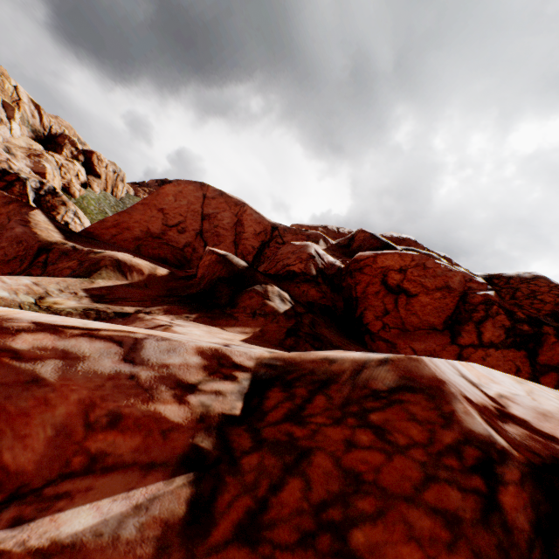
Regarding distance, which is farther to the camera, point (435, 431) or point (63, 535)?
point (435, 431)

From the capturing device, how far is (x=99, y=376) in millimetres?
3703

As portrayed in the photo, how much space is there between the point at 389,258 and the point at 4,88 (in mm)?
54232

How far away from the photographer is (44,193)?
23.6 meters

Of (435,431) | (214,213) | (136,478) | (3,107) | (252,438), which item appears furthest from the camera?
(3,107)

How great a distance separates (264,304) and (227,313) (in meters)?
1.57

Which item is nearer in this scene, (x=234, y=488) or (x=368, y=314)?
(x=234, y=488)

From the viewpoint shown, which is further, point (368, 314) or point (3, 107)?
point (3, 107)

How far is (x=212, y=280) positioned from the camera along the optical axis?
47.3 feet

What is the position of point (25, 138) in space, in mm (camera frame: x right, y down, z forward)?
(-35518, -19746, 39125)

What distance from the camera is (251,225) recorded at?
2459 cm

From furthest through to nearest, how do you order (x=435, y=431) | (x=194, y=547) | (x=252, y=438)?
(x=252, y=438) → (x=435, y=431) → (x=194, y=547)

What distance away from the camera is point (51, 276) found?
12.7m

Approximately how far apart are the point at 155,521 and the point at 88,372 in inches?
78.7

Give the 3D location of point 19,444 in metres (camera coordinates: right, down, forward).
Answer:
(-2.95, 1.87, 3.17)

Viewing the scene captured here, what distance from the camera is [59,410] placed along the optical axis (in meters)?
3.33

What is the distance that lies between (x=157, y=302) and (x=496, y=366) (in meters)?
14.5

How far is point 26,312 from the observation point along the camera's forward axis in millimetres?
4879

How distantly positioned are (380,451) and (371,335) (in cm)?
1024

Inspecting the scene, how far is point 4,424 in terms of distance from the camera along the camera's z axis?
3221 millimetres

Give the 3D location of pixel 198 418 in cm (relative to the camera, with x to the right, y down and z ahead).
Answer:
(-107, 184, 369)

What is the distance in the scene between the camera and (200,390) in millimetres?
4098

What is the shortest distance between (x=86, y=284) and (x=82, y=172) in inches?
1777
